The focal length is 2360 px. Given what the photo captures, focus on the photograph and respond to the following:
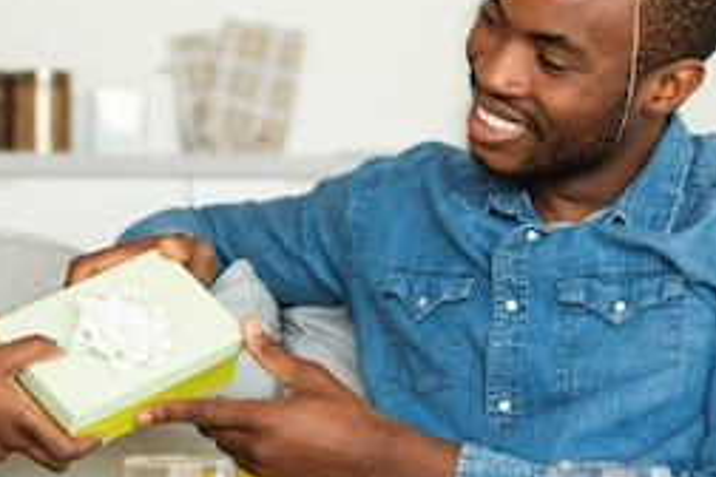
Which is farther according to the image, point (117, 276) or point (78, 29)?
point (78, 29)

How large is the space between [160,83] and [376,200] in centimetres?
296

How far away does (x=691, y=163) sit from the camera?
8.08 feet

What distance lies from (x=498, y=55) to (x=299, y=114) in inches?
123

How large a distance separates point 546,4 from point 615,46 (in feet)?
0.27

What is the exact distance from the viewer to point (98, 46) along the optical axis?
5.50 metres

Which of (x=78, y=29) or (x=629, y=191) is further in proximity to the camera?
(x=78, y=29)

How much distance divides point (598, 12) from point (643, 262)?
25 cm

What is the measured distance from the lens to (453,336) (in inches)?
95.8

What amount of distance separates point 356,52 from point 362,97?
0.11 metres

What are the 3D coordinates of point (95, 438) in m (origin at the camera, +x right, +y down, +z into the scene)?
(-0.25, 0.19, 2.20)

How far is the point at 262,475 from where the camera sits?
2280 millimetres

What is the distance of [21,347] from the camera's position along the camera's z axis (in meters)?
2.17

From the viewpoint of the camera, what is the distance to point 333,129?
5.53m

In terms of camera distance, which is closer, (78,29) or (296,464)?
(296,464)

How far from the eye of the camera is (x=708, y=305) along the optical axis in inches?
92.4

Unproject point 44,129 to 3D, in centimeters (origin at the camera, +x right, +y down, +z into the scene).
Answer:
(-70, -25, 526)

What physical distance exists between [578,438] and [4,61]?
3360mm

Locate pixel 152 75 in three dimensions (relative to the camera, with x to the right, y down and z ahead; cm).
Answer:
(-48, -38, 549)

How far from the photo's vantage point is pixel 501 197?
2.47 metres

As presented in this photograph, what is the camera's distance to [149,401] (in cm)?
220
